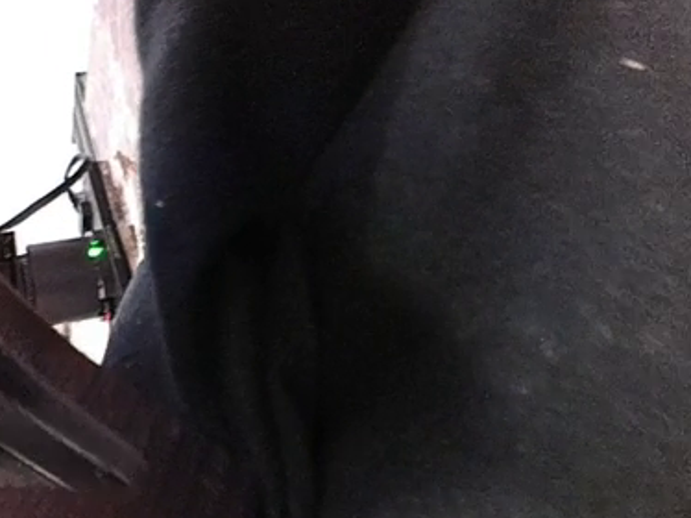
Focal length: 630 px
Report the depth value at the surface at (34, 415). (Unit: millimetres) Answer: 76 mm.
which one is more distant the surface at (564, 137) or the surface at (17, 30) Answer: The surface at (17, 30).
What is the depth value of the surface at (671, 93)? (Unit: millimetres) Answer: 79 mm.
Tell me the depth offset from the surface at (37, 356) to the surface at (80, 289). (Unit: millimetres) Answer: 352 mm.
